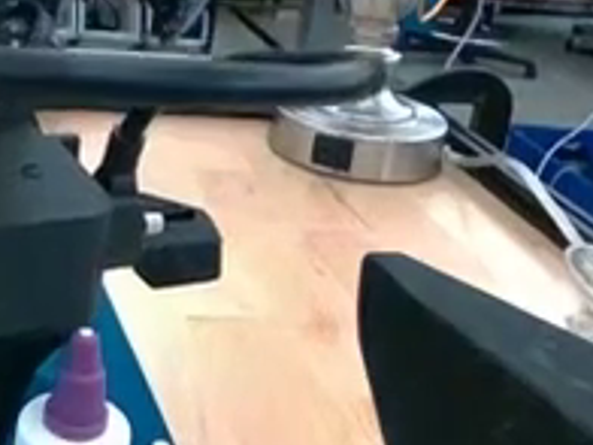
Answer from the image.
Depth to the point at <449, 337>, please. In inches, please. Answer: Its depth is about 3.6 inches.
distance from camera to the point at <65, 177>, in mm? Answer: The camera is 236 millimeters from the point at <65, 177>.
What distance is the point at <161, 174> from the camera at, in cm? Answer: About 65.7 centimeters.
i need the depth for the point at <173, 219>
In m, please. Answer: Somewhere near 0.308 meters.
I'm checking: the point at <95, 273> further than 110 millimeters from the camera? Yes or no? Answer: Yes.
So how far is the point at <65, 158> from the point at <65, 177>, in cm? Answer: Around 1.0 centimeters.
